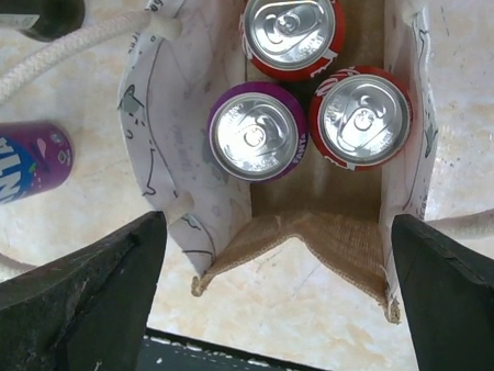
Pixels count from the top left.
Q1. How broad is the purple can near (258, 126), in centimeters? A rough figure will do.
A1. Best guess: 6 cm.

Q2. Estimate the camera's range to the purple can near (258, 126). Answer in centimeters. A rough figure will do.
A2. Looks like 26 cm.

